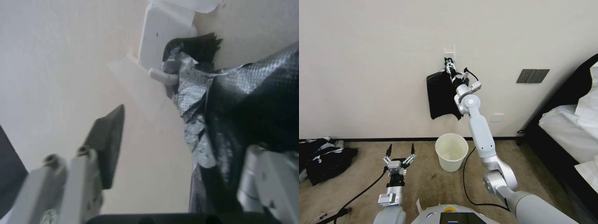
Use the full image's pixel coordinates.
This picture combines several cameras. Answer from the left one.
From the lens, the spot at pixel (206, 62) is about 138 millimeters away.
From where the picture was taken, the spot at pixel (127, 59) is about 198 millimeters away.
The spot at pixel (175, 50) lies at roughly 140 millimeters from the camera.
